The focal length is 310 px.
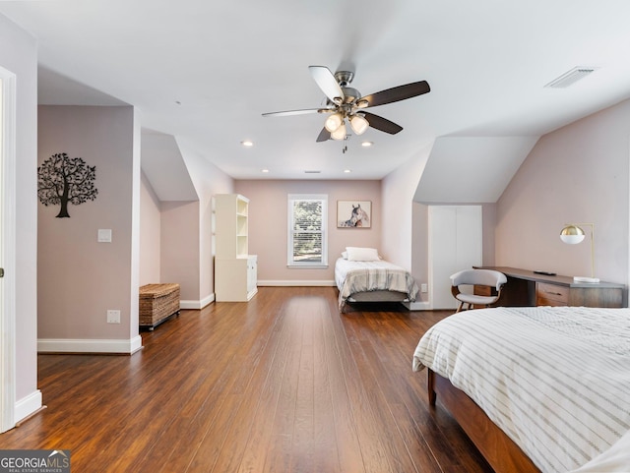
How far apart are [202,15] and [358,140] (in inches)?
102

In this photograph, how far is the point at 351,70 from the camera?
2.35 metres

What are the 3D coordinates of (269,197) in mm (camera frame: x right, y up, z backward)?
(-1030, 886, -7062)

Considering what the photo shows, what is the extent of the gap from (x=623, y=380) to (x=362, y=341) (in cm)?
260

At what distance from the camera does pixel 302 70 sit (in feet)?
7.89

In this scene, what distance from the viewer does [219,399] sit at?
223 centimetres

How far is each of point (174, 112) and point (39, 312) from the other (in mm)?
2405

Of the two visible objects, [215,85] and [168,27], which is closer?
[168,27]

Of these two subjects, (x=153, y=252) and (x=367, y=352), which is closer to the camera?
(x=367, y=352)

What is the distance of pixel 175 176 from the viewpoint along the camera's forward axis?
457 centimetres

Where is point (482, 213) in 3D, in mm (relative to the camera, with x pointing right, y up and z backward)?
(2678, 361, -5008)

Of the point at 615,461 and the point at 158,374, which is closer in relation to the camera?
the point at 615,461

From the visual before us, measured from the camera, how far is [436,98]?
114 inches

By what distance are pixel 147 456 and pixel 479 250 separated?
4.91 meters

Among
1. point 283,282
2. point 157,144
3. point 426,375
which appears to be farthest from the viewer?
point 283,282

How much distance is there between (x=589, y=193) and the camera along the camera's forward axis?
10.9ft

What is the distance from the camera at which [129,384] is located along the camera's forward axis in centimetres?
248

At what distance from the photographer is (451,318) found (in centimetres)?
206

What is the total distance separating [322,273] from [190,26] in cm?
569

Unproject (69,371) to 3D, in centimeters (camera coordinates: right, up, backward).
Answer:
(-212, -117, -271)

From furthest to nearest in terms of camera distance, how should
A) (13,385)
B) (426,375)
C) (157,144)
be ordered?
(157,144), (426,375), (13,385)

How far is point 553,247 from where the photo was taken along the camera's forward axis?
3852 millimetres

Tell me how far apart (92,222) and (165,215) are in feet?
6.00
